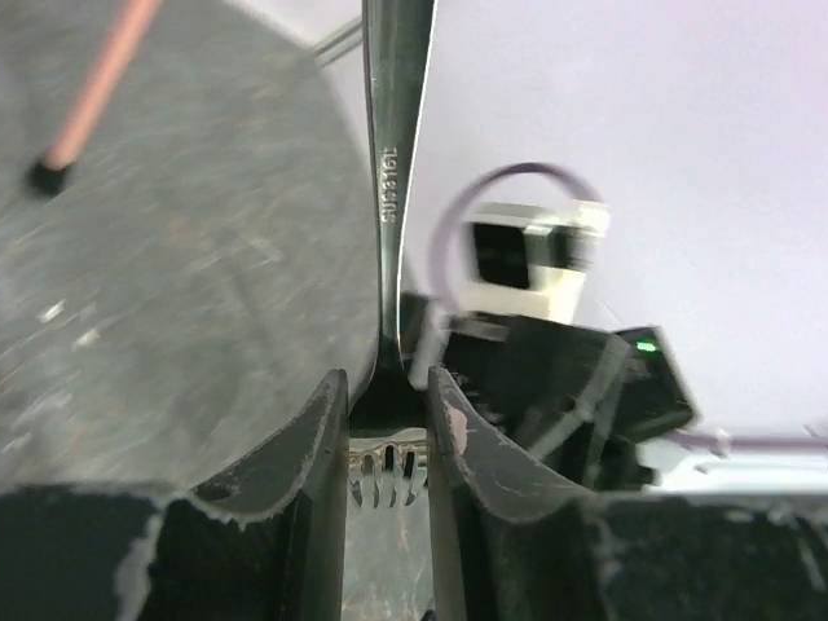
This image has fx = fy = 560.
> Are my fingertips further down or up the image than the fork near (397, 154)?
In the image, the fingertips appear further down.
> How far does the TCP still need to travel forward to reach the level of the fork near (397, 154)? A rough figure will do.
I'd say 0.02 m.
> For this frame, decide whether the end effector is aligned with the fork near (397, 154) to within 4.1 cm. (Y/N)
N
